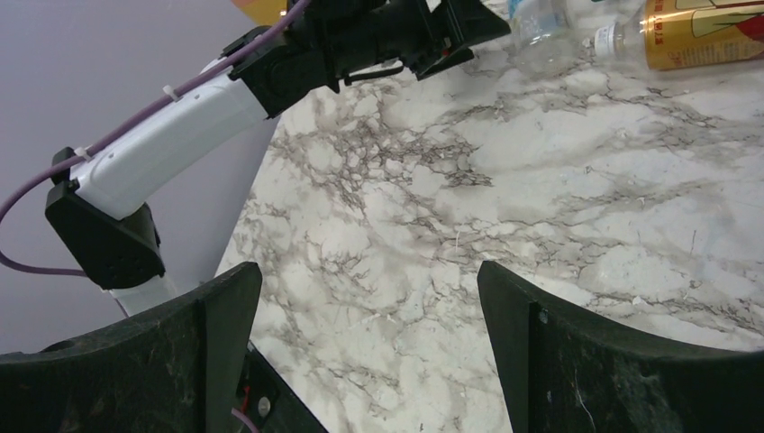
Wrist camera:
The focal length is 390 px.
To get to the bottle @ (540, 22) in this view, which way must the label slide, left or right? Left
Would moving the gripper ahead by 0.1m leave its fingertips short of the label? Yes
